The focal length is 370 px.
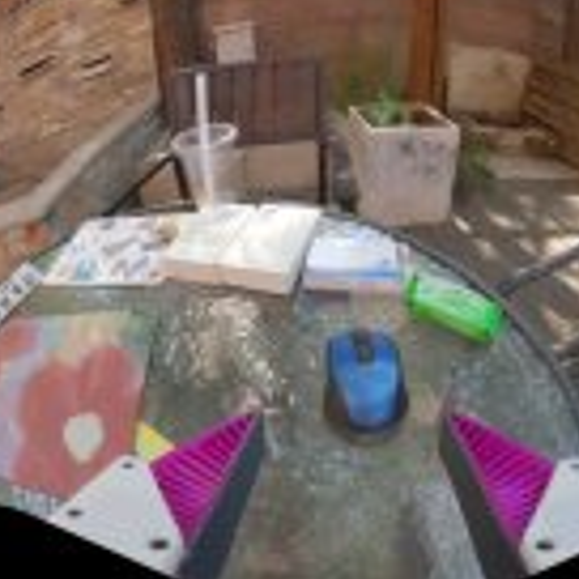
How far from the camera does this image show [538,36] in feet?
7.680

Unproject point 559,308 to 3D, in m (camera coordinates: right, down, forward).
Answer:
(1.121, 0.089, 1.264)

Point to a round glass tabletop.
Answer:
(278, 508)

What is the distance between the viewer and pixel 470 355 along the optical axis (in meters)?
0.290

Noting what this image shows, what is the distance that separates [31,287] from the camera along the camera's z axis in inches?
16.85

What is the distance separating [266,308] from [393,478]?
0.198m

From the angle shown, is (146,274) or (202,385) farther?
(146,274)

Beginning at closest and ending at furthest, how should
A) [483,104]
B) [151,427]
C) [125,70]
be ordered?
[151,427], [125,70], [483,104]

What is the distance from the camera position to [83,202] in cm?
169.8

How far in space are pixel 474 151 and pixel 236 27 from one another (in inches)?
84.30

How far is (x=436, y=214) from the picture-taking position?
1.714 m

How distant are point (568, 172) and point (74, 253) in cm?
312.1

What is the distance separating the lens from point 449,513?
196 millimetres

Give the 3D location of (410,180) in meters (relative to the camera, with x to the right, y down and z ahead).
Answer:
(0.534, -0.491, 1.563)

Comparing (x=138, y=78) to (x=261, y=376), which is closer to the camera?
(x=261, y=376)

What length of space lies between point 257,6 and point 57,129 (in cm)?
210.4

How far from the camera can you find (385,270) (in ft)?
1.187

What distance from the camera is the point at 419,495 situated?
21.1cm
